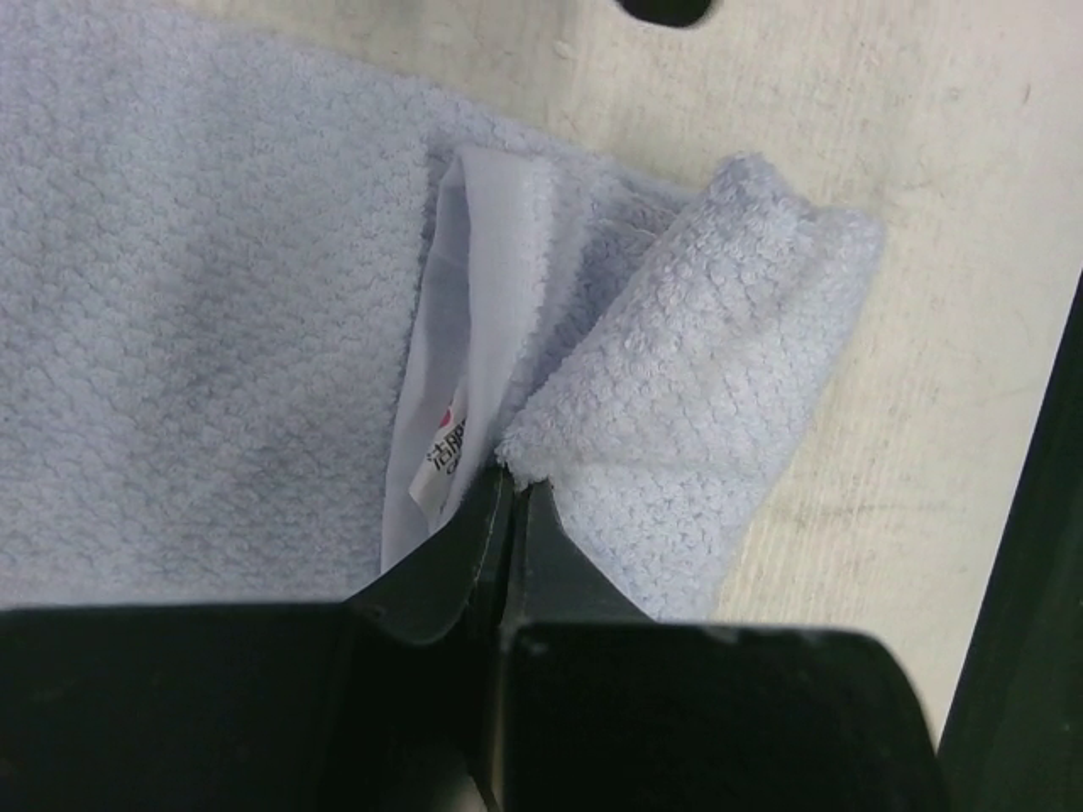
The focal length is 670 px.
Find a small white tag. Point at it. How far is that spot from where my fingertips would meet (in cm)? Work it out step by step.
Where the fingertips would meet: at (515, 490), depth ≈ 14.9 cm
Small white tag: at (430, 486), depth ≈ 14.1 cm
Forward = object depth − fingertip depth = 14.1 − 14.9 = -0.8 cm
Right of the fingertips ≈ -1.8 cm
Down from the fingertips ≈ -0.2 cm
Total distance = √(forward² + right² + down²) = √((-0.8)² + (-1.8)² + (-0.2)²) = 2.0 cm
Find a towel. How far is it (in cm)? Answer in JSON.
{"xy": [230, 198], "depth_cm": 13.1}
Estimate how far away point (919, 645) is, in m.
0.249
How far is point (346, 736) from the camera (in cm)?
3.5
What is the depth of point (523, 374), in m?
0.139
